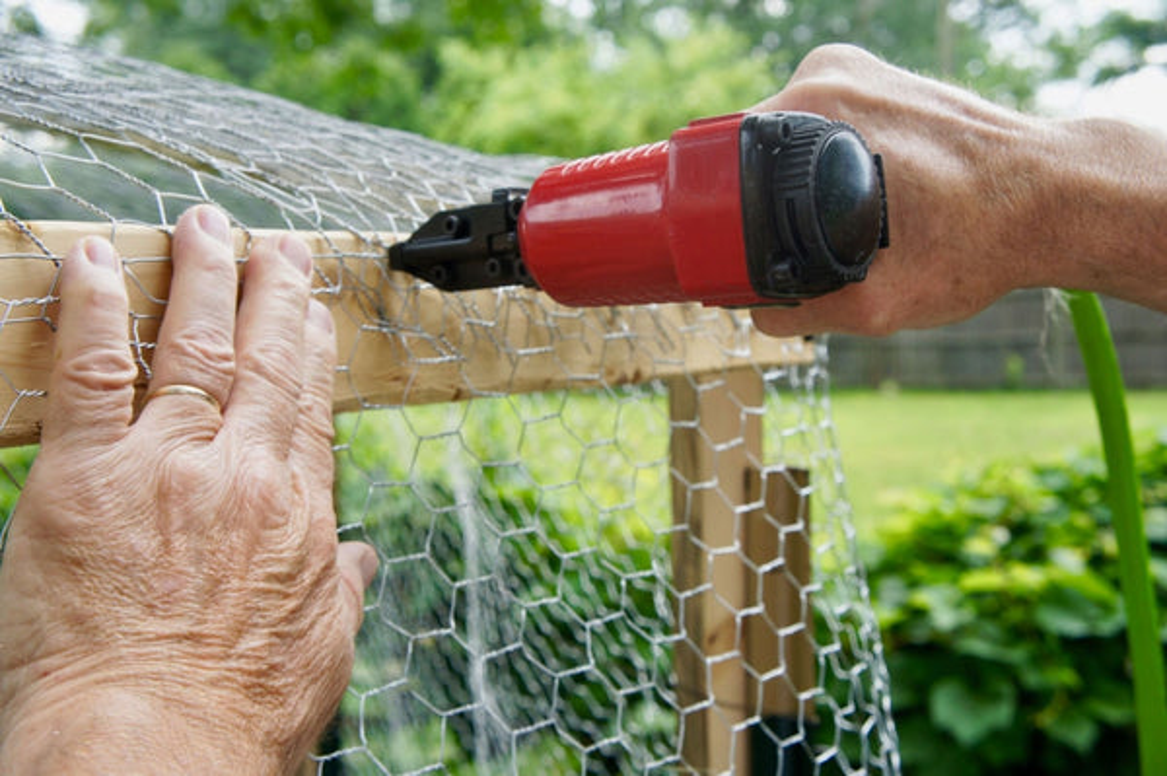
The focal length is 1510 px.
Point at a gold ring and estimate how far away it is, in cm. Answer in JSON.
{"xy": [181, 393], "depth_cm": 42.9}
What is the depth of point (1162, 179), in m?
0.531
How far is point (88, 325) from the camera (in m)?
0.414
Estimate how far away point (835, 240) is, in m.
0.443
